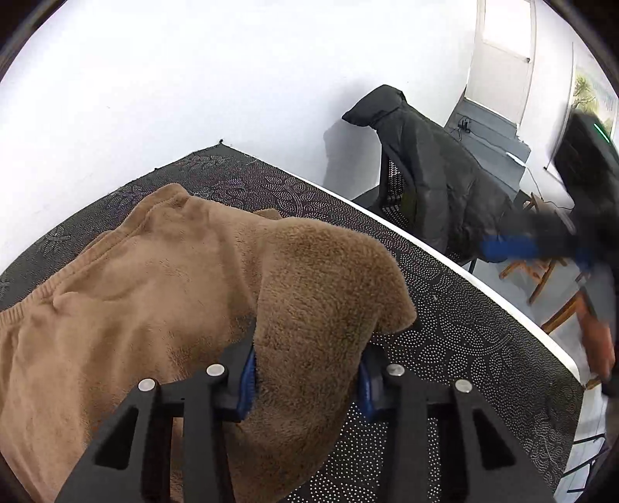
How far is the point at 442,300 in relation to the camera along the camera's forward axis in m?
0.233

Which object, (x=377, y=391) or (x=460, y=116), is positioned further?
(x=460, y=116)

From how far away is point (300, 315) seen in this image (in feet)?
0.291

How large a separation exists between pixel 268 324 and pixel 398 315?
0.052m

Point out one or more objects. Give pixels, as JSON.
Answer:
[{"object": "dark patterned mat", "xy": [464, 340]}, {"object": "brown garment", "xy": [162, 294]}]

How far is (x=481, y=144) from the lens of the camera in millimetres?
2003

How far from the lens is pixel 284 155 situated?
72.1 cm

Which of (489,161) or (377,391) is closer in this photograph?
(377,391)

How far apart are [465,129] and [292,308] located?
3.253 m

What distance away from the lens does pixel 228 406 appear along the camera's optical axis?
0.221 ft

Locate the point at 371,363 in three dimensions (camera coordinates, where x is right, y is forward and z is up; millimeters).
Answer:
(26, 88, -40)

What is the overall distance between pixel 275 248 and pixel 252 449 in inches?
4.02

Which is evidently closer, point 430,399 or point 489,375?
point 430,399

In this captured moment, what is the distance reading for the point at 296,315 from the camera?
0.089m

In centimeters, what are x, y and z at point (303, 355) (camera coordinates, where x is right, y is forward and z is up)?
(-0.1, 8.9, -3.6)

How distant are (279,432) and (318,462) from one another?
31mm

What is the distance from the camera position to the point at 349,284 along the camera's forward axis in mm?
86

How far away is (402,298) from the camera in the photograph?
88 mm
